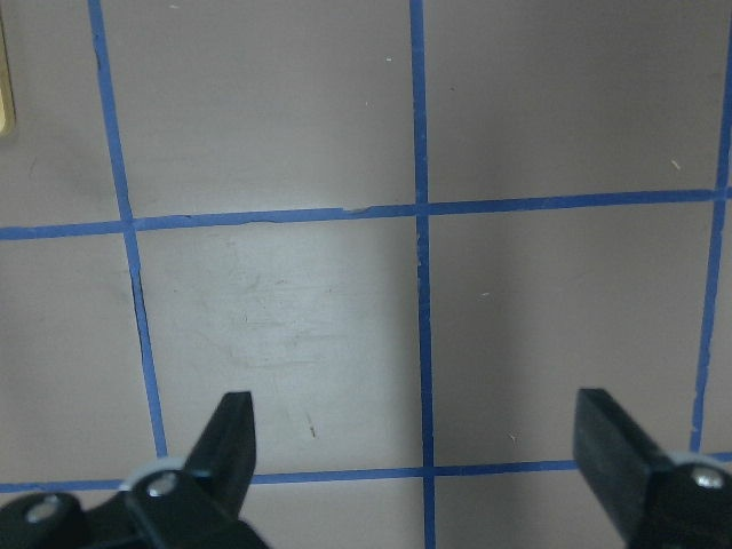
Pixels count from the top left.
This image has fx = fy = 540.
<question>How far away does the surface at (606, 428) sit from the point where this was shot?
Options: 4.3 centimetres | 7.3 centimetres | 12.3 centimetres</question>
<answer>12.3 centimetres</answer>
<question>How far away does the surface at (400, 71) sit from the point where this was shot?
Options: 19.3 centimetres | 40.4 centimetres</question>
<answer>40.4 centimetres</answer>
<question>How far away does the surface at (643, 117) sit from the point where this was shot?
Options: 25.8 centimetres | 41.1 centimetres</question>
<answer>41.1 centimetres</answer>
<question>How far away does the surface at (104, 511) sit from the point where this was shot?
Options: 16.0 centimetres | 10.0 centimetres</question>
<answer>10.0 centimetres</answer>
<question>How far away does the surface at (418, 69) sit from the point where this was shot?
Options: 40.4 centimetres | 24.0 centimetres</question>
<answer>40.4 centimetres</answer>
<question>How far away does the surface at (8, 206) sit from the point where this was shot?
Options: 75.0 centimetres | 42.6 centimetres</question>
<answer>42.6 centimetres</answer>
